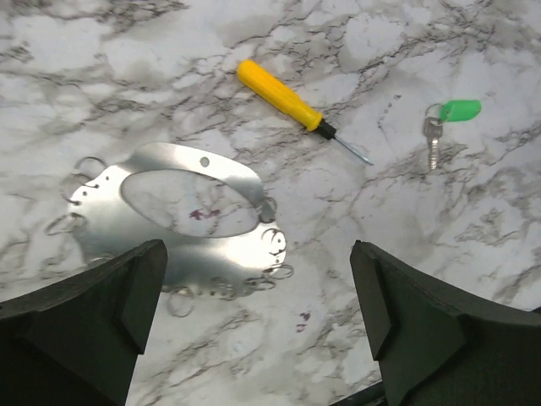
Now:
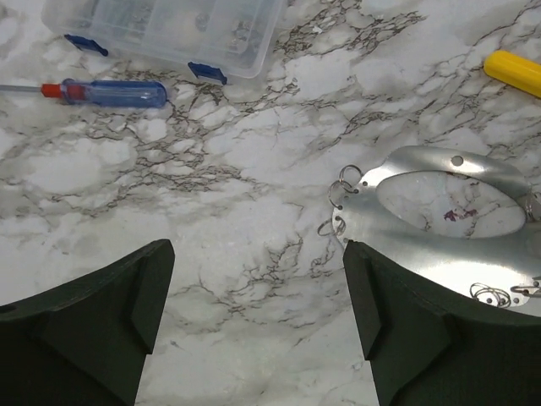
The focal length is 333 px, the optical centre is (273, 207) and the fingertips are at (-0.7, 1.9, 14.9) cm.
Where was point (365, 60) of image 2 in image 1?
[119, 39]
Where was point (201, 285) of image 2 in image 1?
out of view
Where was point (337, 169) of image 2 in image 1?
[77, 159]
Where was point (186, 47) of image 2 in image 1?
out of view
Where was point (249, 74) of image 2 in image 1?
out of view
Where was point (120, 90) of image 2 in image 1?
out of view
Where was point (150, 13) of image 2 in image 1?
out of view
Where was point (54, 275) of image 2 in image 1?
out of view
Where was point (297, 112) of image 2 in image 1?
[28, 85]
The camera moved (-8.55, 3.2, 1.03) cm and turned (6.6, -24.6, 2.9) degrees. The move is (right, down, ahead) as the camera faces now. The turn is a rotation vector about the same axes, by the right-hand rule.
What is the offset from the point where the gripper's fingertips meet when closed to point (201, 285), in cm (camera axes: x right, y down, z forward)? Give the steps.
Match in image 1: out of view, so can't triangulate
Depth by eye: about 28.8 cm
Right of the camera = (x - centre x) * depth / focal length = (201 - 273) * 28.8 / 333 = -6.2 cm
Down from the camera = (y - centre y) * depth / focal length = (285 - 207) * 28.8 / 333 = 6.7 cm
From the fingertips = (right, down, depth) - fingertips = (-6.2, 6.7, 28.8) - (-0.7, 1.9, 14.9) = (-5.5, 4.8, 13.9) cm
If I closed now, would that point be between the fingertips? no
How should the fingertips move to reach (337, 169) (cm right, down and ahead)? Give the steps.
Match in image 1: (77, 159)
Lens distortion: small
With the camera's turn undone = (77, 159) rotated by (-6.6, 24.6, -2.9) degrees = (239, 207)
Shift in x = 239 - 337 = -98 px
Pixels from centre = 239 - 273 = -34 px
Depth = (focal length * move right - pixels from centre * move ahead) / shift = (333 * (-8.55) - (-34) * 1.03) / (-98) = (-2847.15 - (-35.02)) / (-98) = -2812.13 / (-98) = 28.7 cm
Right of the camera = (x - centre x) * depth / focal length = (337 - 273) * 28.7 / 333 = 5.5 cm
Down from the camera = (y - centre y) * depth / focal length = (169 - 207) * 28.7 / 333 = -3.3 cm
From the fingertips = (right, down, depth) - fingertips = (5.5, -3.3, 28.7) - (-0.7, 1.9, 14.9) = (6.2, -5.2, 13.8) cm
If I closed now, would that point be between the fingertips? no
